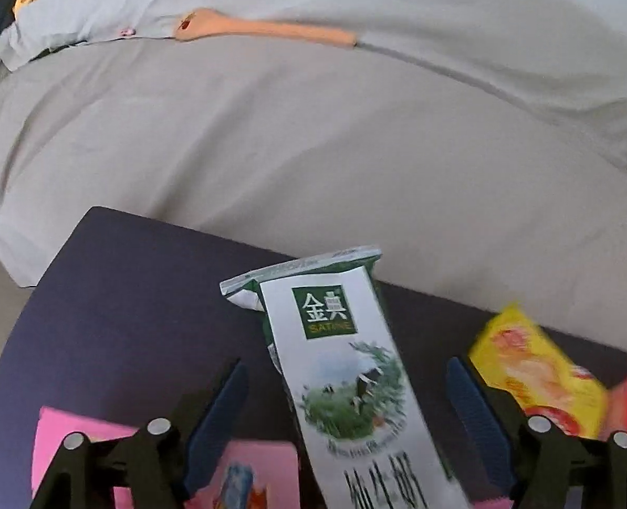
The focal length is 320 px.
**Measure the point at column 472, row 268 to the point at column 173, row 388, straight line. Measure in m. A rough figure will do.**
0.23 m

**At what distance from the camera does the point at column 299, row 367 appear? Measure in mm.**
120 mm

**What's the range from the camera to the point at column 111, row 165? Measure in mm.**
298 mm

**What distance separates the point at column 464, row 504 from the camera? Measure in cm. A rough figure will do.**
9 cm

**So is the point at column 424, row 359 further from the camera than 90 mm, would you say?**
yes

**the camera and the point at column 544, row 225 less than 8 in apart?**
no

